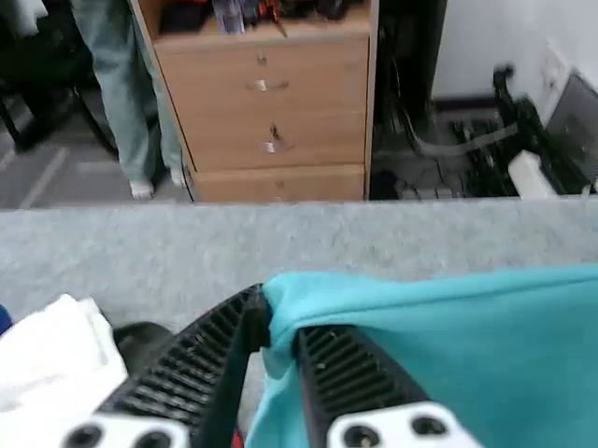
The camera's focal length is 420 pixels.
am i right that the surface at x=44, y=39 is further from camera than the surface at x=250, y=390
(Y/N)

Y

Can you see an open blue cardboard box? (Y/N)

N

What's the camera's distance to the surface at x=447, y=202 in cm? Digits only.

38.5

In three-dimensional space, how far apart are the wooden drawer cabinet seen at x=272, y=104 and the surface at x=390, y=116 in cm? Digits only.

77.6

